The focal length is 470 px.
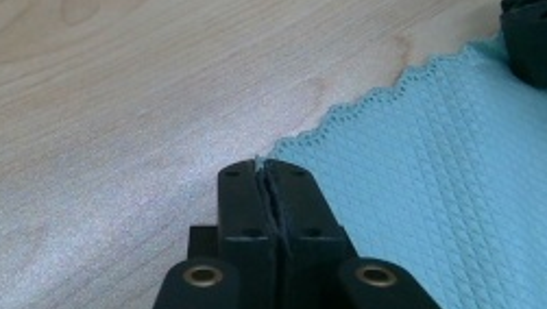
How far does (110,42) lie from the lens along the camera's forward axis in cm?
13.0

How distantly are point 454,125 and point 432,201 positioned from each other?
25 millimetres

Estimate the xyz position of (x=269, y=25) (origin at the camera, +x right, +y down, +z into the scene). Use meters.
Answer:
(-0.002, -0.039, 0.144)

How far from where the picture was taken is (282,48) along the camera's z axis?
0.14m

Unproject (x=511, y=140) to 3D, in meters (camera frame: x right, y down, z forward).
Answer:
(0.065, -0.004, 0.140)

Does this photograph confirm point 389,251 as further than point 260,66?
No

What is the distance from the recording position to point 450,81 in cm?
14.5

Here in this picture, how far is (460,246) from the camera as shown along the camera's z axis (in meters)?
0.12

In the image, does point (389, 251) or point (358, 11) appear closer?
point (389, 251)

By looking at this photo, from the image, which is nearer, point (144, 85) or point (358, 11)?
point (144, 85)

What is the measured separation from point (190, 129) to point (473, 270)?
74mm

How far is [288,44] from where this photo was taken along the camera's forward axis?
14.2 centimetres

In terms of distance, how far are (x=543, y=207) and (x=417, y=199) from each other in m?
0.04

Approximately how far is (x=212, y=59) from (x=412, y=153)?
0.199 ft

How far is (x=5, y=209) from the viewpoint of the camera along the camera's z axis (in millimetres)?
102

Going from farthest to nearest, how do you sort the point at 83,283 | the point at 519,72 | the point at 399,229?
the point at 519,72 → the point at 399,229 → the point at 83,283

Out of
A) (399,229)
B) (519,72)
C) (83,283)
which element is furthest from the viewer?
(519,72)

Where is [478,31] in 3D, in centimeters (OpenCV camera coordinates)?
(6.4, -3.9, 16.0)

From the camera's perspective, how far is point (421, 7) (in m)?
0.16

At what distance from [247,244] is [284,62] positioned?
0.08 meters

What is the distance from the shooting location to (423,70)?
0.480ft

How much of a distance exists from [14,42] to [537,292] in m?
0.14

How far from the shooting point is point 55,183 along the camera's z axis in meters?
0.11
